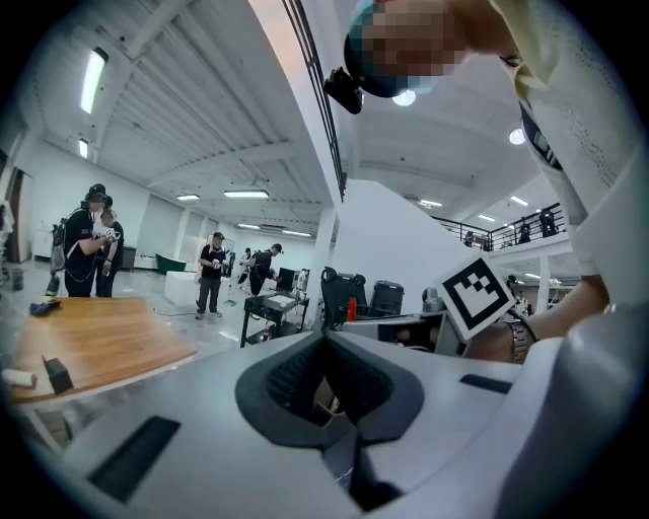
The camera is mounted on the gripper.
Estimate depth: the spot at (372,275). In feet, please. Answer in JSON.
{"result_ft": 12.1}
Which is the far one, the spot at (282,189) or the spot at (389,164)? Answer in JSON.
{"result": "spot at (389,164)"}
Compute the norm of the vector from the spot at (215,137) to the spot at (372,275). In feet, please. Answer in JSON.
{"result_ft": 13.5}
